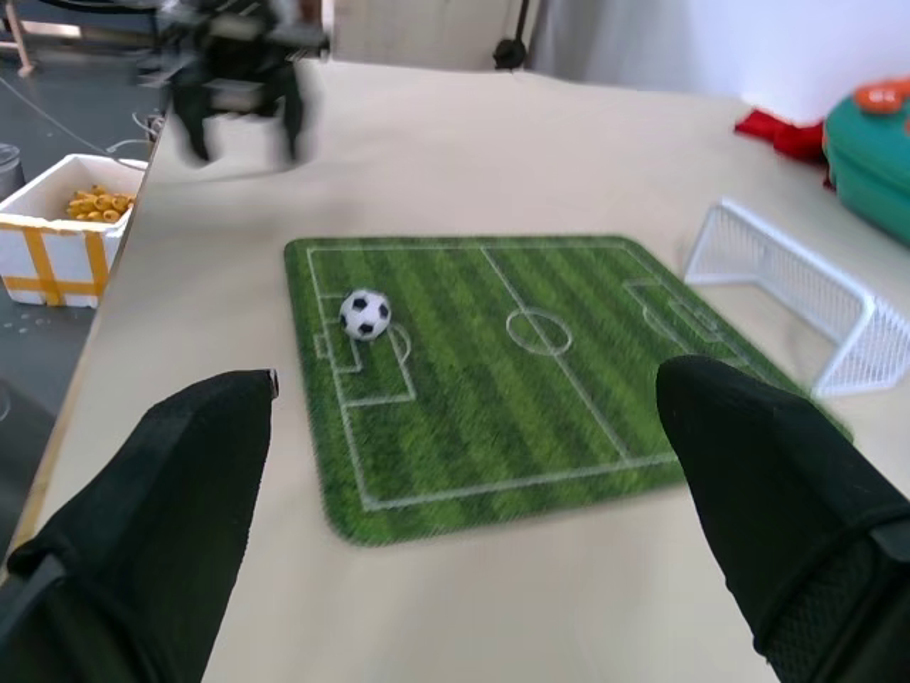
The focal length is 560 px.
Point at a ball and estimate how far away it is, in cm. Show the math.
Position in the image: (367, 312)
Endpoints: (339, 315), (391, 315)
Size in pixels = 391 - 339 = 52 px
Real size ~ 2.4 cm
Depth = focal length * real size / size in pixels = 560 * 2.4 / 52 = 25.8 cm
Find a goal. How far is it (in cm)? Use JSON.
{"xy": [796, 306], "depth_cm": 34.5}
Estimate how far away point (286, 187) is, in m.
0.385
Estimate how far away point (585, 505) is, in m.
0.203
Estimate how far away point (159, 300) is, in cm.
26.5
